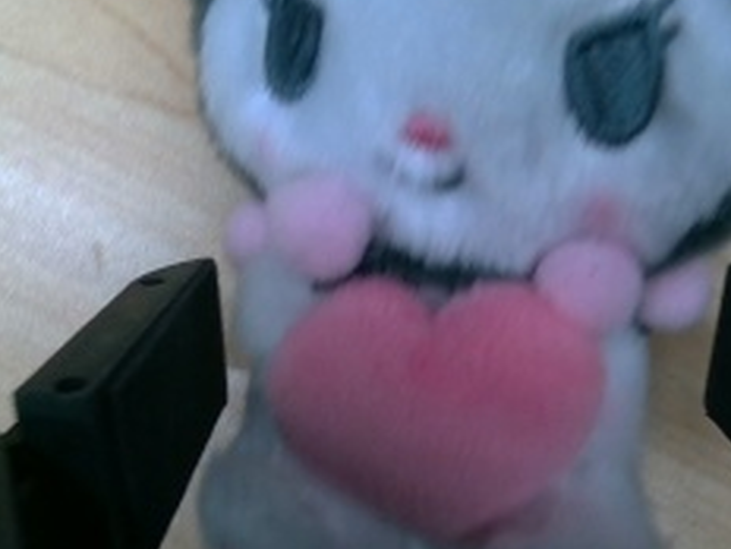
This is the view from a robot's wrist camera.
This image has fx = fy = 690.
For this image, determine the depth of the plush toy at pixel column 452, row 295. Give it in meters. About 0.059 m
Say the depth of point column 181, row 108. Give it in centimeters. About 10.9 cm
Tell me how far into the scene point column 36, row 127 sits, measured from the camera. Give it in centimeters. About 11.1 cm
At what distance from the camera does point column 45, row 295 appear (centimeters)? About 11.4 cm
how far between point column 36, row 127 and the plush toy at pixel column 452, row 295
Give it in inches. About 3.2 in
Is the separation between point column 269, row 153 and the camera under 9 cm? Yes
